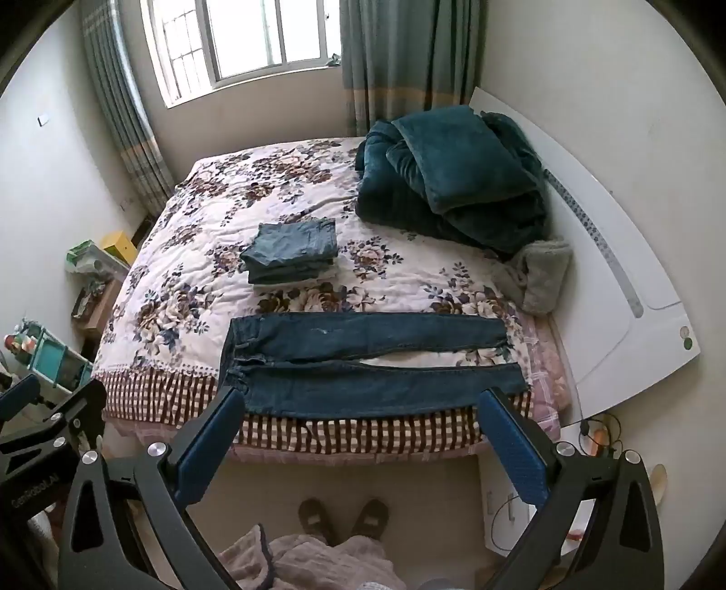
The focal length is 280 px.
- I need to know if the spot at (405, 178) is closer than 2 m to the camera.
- Yes
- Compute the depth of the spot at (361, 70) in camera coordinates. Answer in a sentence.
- I'd estimate 1.317 m.
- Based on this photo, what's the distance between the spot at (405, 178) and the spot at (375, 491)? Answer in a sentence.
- It's about 1.300 m.
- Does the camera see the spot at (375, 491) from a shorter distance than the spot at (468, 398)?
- No
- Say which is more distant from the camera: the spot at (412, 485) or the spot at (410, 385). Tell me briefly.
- Farther: the spot at (412, 485)
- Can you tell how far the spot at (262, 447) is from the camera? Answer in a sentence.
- It's about 0.683 m away.
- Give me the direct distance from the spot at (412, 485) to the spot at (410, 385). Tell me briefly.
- Just about 0.592 m.
